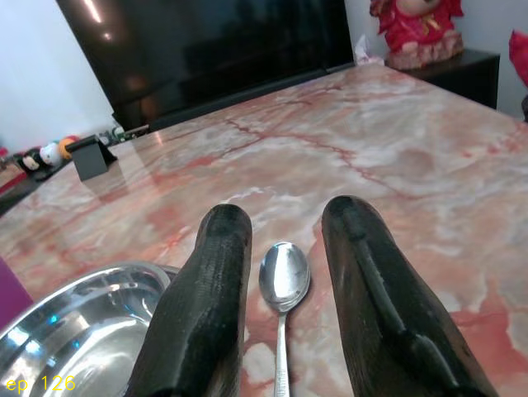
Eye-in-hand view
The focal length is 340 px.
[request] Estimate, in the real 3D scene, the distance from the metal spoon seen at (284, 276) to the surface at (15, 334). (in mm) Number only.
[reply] 201
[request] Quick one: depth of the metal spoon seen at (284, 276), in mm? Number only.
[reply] 246
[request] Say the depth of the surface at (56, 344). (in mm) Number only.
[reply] 250
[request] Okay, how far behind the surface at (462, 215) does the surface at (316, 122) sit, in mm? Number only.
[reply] 292
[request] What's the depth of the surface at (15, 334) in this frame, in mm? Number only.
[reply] 242
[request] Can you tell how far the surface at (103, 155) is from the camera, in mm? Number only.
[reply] 746
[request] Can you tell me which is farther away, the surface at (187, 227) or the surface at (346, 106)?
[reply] surface at (346, 106)
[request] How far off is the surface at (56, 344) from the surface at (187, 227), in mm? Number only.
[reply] 173
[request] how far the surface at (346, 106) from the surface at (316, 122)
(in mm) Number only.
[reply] 70
